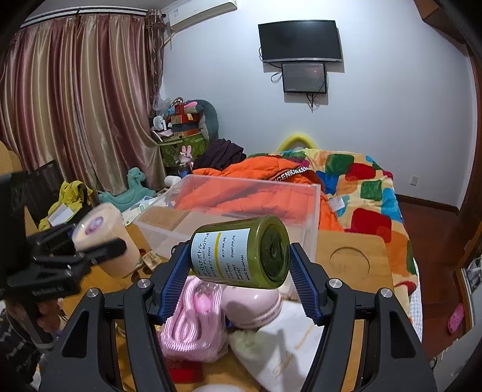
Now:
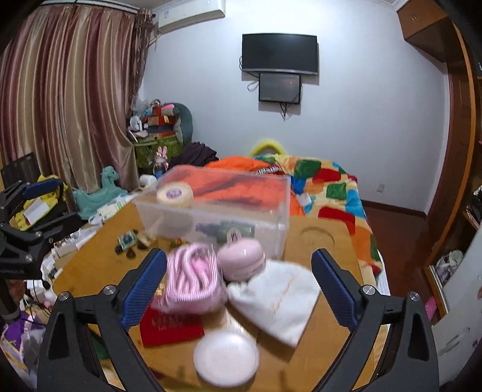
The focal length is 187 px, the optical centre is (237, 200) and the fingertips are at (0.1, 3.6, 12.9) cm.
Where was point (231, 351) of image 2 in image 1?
out of view
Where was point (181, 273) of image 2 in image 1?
[181, 313]
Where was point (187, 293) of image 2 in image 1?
[183, 340]
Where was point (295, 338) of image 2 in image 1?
out of view
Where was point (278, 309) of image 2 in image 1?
[286, 369]
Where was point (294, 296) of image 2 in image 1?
[308, 351]
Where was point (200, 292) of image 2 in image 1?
[197, 341]
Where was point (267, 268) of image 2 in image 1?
[281, 314]
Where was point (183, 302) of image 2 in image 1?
[177, 351]
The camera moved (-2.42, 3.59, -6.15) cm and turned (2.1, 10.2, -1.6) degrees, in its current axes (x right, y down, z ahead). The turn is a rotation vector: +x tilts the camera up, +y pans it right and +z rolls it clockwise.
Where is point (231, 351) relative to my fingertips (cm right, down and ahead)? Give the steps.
In image 1: out of view, so can't triangulate
Depth by eye ≈ 13.4 cm
Right of the camera ≈ -0.6 cm
Down from the camera ≈ 14.3 cm
From the fingertips = (right, down, depth) − fingertips = (-0.6, 14.3, 13.4) − (0.1, 3.6, 12.9) = (-0.7, 10.7, 0.5) cm
Between the fingers? no
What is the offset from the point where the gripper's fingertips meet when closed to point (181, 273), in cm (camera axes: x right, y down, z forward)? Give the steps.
In image 1: (181, 313)
Lens distortion: too large to triangulate
Depth by eye ≈ 21.7 cm
Right of the camera ≈ -7.1 cm
Down from the camera ≈ 9.3 cm
From the fingertips = (right, down, depth) − fingertips = (-7.1, 9.3, 21.7) − (0.1, 3.6, 12.9) = (-7.2, 5.7, 8.8) cm
Between the fingers? no
